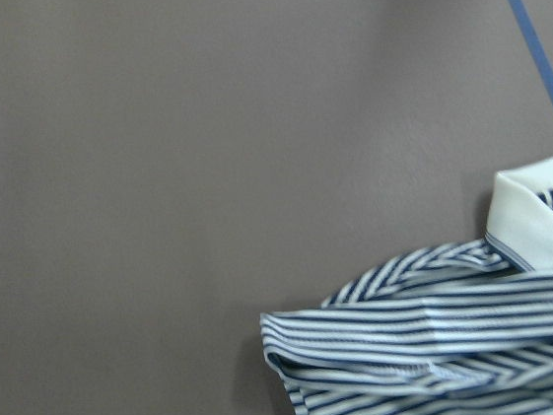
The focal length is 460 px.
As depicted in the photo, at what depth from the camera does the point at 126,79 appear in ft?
0.955

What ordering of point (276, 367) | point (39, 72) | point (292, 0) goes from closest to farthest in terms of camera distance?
point (276, 367) < point (39, 72) < point (292, 0)

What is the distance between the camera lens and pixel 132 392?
223mm

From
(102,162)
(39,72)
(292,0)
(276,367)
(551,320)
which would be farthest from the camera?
(292,0)

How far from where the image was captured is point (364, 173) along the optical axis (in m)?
0.273

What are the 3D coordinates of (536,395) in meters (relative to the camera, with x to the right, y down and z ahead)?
(0.131, 0.095, 0.228)

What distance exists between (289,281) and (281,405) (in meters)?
0.062

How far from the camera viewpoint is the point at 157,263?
0.247 m

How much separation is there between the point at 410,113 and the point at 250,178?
0.360 ft

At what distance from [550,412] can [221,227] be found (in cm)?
19.4

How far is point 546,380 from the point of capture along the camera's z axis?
231 mm

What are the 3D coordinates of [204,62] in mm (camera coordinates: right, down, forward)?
(-46, -94, 298)

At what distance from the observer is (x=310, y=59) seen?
30.3cm

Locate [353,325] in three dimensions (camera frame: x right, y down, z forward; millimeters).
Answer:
(39, 60, 233)

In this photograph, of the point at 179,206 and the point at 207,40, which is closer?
the point at 179,206

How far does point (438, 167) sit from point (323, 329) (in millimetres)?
123

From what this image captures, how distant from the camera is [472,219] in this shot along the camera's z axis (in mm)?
267

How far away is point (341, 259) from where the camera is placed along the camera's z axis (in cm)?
25.3

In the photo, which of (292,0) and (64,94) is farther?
(292,0)

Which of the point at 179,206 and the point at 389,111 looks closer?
the point at 179,206

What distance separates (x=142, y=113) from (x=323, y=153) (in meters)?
0.113

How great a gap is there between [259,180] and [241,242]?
0.039 m

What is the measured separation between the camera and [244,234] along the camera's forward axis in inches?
10.08
